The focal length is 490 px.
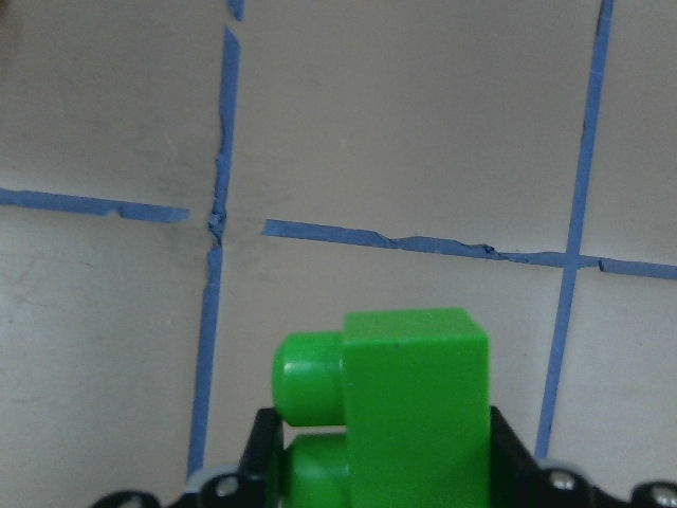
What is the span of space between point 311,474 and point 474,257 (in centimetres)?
22.0

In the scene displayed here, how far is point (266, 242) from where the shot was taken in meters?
0.31

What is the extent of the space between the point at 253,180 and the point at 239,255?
0.05 meters

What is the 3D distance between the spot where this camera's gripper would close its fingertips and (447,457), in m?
0.03

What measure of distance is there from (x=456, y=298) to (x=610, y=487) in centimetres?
19.3

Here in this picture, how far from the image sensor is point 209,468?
1.050 feet

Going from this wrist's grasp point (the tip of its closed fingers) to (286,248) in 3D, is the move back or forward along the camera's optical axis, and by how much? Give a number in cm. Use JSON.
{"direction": "forward", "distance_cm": 15.1}

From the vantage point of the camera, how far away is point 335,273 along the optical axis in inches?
12.47

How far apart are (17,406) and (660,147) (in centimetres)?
45.2

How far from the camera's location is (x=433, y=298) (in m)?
0.33

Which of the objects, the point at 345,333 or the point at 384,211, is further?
the point at 384,211

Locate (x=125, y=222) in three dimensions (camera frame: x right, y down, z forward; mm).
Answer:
(-129, -19, 296)

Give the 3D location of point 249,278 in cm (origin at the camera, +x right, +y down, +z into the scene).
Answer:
(-5.8, 1.6, 31.0)

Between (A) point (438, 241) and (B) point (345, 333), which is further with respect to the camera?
(A) point (438, 241)

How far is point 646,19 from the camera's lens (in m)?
0.33

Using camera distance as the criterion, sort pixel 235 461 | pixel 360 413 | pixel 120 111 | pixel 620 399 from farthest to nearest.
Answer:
pixel 620 399
pixel 235 461
pixel 120 111
pixel 360 413

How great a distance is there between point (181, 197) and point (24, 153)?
0.298ft

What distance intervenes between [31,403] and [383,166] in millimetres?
263

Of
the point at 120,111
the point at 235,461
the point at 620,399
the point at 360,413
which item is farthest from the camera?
the point at 620,399

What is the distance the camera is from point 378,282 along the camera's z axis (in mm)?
321

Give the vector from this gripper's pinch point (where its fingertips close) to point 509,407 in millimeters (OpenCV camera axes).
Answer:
(106, 50, 184)

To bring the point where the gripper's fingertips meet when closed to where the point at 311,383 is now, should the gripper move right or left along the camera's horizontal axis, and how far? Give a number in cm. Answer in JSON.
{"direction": "left", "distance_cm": 2.0}

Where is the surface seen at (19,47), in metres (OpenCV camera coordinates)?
(-0.182, -0.118, 0.277)

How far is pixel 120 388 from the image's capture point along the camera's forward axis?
12.07 inches

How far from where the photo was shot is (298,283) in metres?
0.31

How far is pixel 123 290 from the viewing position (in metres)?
0.30

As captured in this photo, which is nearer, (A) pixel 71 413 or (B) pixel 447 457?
(B) pixel 447 457
